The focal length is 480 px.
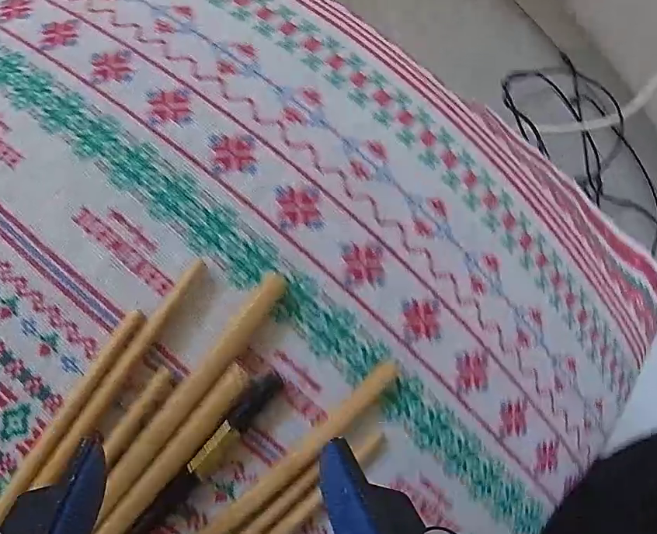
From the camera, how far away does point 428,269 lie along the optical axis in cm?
18.3

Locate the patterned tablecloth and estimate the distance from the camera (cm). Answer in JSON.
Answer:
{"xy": [137, 96], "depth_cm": 16.4}

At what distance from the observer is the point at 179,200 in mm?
162

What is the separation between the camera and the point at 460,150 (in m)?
0.195

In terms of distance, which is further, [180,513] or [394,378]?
[394,378]

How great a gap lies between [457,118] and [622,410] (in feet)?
0.536

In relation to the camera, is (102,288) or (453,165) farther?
(453,165)

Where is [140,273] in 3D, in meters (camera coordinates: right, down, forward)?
(-0.064, 0.001, 0.155)

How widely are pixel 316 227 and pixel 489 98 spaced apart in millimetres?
466

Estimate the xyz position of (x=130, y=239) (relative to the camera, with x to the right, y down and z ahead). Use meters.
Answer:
(-0.068, -0.011, 0.155)

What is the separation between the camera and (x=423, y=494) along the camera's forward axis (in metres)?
0.170

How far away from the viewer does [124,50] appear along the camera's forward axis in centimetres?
16.6

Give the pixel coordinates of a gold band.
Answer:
(216, 449)

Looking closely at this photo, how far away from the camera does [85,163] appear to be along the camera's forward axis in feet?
0.509

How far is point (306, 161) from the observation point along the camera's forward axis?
17.7 cm

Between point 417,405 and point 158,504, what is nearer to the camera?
point 158,504

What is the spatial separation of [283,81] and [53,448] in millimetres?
161

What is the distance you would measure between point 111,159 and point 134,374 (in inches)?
3.08

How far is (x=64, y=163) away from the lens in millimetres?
153
